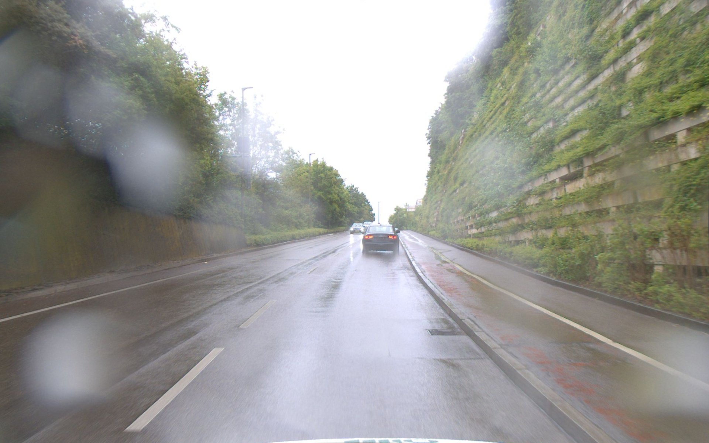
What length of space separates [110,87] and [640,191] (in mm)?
11343

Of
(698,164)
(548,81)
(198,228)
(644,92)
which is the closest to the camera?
(698,164)

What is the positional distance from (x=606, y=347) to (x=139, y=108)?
10776 mm

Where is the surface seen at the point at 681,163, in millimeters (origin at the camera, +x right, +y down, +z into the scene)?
(5911, -951, 10974)

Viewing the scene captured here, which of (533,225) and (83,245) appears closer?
(83,245)

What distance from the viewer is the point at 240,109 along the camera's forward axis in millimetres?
38082

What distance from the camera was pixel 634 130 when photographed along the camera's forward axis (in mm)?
12663

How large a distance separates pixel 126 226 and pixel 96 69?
550 cm

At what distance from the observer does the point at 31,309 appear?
33.1 ft

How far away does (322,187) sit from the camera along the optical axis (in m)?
70.8

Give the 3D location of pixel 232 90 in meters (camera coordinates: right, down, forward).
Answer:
(-8.42, -7.99, 39.21)

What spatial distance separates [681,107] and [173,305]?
994 centimetres

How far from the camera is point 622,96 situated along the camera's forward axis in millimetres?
15757

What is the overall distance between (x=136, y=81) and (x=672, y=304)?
12103mm

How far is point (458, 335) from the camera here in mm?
8182

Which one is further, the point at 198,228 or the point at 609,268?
the point at 198,228

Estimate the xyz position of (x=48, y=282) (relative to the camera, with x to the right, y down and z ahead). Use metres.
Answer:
(-6.59, 1.31, 12.60)

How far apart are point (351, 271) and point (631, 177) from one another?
8358 mm

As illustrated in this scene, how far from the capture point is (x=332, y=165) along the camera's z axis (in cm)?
7182

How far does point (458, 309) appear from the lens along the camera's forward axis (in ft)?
32.1

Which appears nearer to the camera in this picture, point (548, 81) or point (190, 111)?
point (190, 111)

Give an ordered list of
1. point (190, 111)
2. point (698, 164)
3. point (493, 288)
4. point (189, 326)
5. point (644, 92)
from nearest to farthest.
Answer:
point (189, 326)
point (698, 164)
point (493, 288)
point (644, 92)
point (190, 111)

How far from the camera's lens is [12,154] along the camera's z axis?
12.2m
